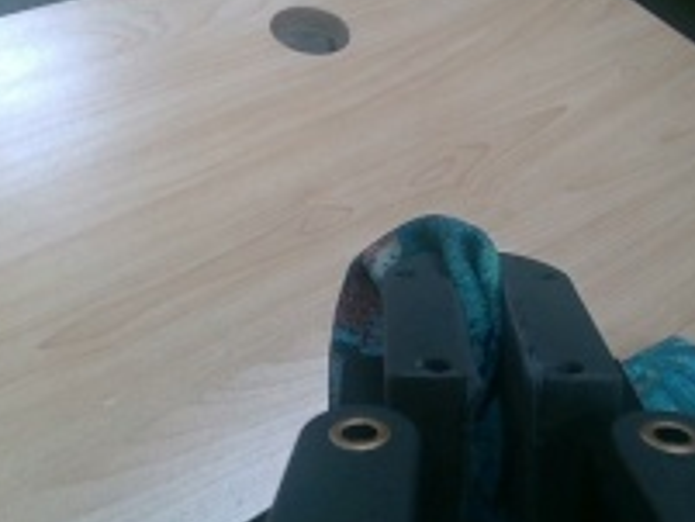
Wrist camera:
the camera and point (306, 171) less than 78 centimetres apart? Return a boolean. true
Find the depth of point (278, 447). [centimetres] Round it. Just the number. 29
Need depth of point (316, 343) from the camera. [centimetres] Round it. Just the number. 33
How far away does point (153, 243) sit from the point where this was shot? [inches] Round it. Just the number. 14
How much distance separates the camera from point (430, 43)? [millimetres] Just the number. 480
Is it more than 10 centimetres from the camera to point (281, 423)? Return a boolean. true
